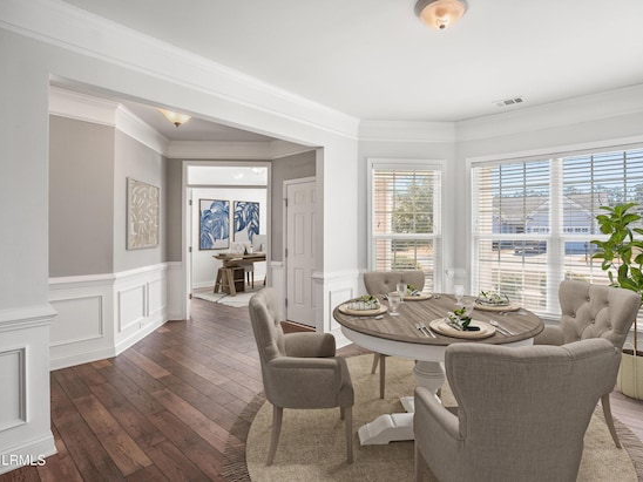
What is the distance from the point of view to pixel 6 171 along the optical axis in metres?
2.04

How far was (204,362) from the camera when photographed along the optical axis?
3651mm

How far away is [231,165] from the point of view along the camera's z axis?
5.42 meters

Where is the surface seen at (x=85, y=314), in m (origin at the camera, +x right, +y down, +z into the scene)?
(-2.40, 0.75, 3.71)

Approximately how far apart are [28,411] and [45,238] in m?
0.99

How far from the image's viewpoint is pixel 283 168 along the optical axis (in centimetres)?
525

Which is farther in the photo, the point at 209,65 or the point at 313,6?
the point at 209,65

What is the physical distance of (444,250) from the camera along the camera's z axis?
14.3ft

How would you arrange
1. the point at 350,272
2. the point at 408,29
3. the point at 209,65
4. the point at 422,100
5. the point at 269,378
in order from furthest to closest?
the point at 350,272
the point at 422,100
the point at 209,65
the point at 408,29
the point at 269,378

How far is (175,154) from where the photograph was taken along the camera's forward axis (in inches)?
213

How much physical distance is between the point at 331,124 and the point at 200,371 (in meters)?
2.95

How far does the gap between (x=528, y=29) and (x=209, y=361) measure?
12.8ft

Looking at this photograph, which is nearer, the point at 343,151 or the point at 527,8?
the point at 527,8

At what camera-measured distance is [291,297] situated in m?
5.22

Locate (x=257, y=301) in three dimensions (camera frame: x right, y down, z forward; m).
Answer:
(-0.36, 0.34, 2.02)

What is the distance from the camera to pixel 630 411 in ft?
8.52

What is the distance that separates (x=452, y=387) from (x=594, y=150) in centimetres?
349

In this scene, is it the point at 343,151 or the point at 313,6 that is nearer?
the point at 313,6

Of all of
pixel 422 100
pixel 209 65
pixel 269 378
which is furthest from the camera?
pixel 422 100

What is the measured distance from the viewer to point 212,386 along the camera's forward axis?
3.10m

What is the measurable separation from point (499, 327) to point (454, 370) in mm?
1010

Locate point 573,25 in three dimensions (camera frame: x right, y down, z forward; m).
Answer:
(1.66, -1.42, 2.30)

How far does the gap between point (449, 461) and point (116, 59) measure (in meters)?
2.99
